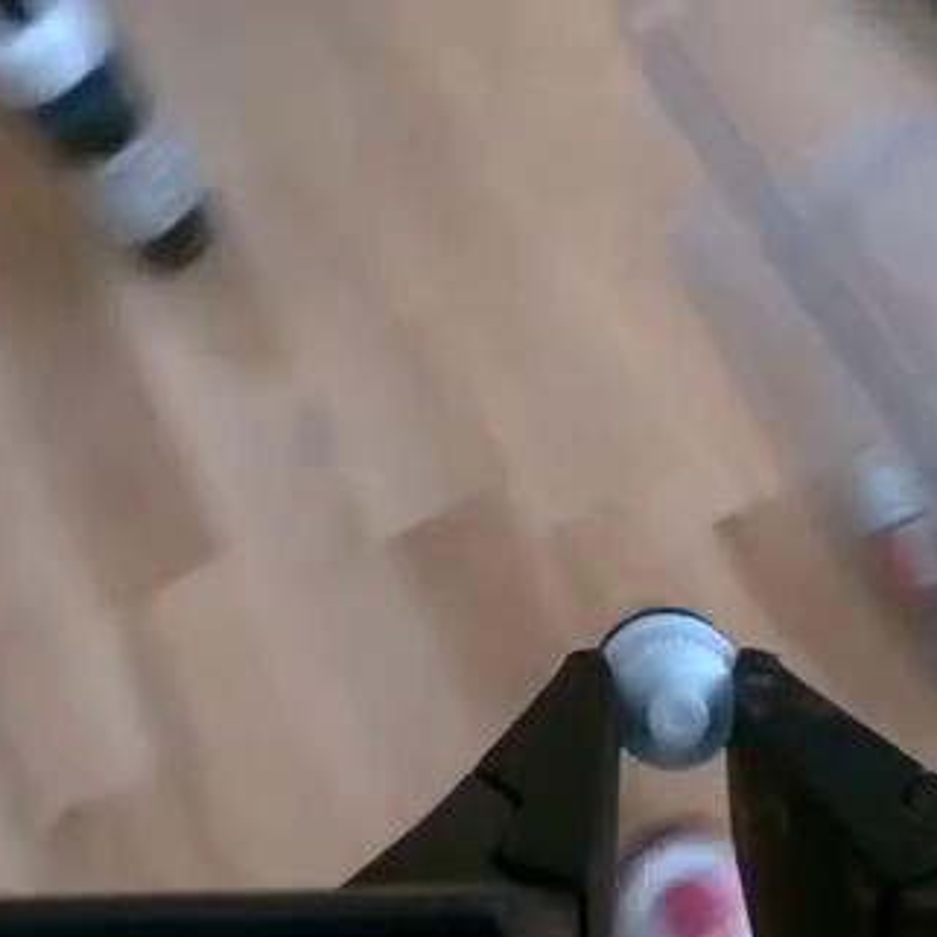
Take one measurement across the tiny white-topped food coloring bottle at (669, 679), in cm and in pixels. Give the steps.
Real size ≈ 1.8 cm
Edges: (669, 611), (669, 769)
Size in the image = 769 - 611 = 158 px
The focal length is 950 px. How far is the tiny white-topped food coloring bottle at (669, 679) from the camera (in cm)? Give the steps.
Distance from the camera = focal length * real size / size in the image = 950 * 1.8 / 158 = 10.8 cm
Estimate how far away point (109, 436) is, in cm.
30.1
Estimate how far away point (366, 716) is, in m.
0.279
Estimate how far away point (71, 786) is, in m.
0.271
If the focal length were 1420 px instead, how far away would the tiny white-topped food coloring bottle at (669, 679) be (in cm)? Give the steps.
Distance from the camera = focal length * real size / size in the image = 1420 * 1.8 / 158 = 16.2 cm
